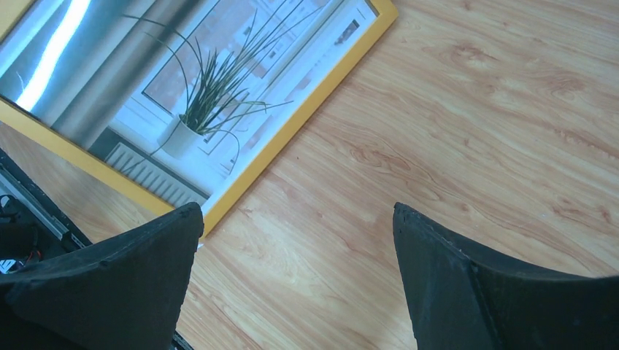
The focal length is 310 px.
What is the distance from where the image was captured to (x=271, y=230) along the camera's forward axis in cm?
44.6

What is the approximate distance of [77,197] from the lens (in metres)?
0.561

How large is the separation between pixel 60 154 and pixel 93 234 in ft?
0.717

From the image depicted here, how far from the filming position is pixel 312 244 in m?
0.426

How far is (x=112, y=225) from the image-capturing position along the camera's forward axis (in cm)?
52.7

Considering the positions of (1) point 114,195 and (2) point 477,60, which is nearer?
(2) point 477,60

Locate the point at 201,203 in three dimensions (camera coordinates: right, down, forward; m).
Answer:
(-0.150, 0.043, 0.450)

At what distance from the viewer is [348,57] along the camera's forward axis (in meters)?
0.440

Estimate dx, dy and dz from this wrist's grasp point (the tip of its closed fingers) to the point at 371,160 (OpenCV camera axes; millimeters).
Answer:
(95, -35, 275)

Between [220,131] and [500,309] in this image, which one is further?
[220,131]

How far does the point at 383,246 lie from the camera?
40.0 cm

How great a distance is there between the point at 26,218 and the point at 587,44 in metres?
0.913

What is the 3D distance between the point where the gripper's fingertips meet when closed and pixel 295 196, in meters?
0.296

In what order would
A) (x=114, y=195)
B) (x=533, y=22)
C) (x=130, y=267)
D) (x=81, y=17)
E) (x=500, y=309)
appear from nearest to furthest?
1. (x=500, y=309)
2. (x=130, y=267)
3. (x=81, y=17)
4. (x=533, y=22)
5. (x=114, y=195)

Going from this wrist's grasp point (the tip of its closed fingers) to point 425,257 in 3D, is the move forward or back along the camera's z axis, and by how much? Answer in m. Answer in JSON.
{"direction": "back", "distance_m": 0.046}

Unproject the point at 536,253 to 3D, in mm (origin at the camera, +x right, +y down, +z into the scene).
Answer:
(262, 91, 352)

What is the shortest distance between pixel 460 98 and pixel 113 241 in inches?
16.69

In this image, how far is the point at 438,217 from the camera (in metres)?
0.388

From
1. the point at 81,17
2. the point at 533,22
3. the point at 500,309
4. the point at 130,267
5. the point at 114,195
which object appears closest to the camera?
the point at 500,309

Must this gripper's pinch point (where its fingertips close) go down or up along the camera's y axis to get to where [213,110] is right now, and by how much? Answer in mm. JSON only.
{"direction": "up", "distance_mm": 102}

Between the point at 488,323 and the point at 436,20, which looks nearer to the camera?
the point at 488,323

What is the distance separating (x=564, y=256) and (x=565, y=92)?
0.195 meters

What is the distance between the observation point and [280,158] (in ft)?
1.516

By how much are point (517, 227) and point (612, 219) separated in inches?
3.57

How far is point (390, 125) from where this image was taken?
1.399ft

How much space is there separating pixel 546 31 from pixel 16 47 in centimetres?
62.6

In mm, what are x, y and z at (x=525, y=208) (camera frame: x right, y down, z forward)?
(258, 41, 364)
